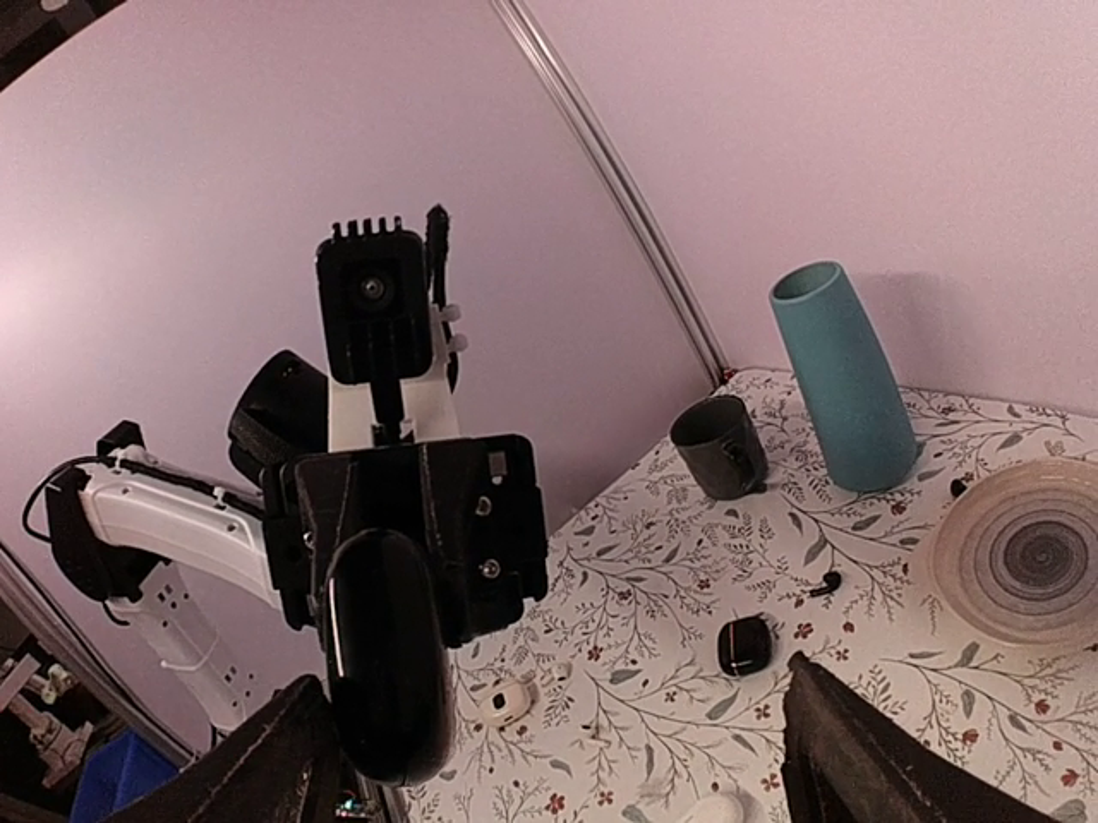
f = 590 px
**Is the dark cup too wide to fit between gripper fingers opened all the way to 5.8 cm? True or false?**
true

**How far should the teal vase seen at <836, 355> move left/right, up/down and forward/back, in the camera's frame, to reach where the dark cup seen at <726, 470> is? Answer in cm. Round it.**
5 cm left; 11 cm down; 15 cm forward

